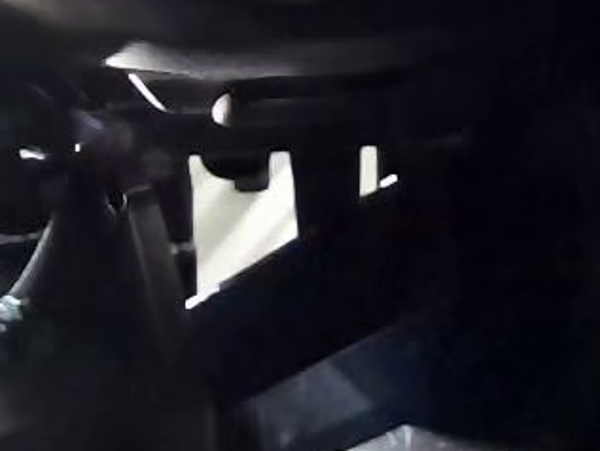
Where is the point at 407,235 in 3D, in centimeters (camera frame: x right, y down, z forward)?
(2.1, 0.2, 11.5)

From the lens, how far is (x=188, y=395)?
0.212 ft

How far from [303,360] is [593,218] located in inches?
2.28

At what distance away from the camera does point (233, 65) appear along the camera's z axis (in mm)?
62

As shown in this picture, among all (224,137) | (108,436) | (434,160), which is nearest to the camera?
(108,436)

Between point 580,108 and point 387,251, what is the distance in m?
0.040

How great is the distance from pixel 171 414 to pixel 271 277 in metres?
0.053

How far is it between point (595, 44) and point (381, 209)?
0.161 feet

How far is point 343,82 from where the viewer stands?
78mm

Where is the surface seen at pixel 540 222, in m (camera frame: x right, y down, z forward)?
(0.043, 0.000, 0.111)

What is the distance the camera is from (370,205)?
11.6 cm

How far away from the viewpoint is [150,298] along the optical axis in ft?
0.204

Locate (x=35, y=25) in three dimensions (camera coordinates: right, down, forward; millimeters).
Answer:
(-25, -19, 53)

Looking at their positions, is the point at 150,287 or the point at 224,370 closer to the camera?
the point at 150,287

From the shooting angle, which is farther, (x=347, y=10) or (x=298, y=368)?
(x=298, y=368)

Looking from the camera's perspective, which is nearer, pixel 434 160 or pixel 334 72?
pixel 334 72

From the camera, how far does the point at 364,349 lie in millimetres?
113

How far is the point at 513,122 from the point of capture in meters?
0.104

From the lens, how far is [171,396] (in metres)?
0.061

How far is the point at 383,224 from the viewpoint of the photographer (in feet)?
0.380

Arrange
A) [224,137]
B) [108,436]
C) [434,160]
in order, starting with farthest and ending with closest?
[434,160] > [224,137] > [108,436]

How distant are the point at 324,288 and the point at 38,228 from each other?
6.6cm

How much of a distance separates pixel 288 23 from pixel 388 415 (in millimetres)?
79
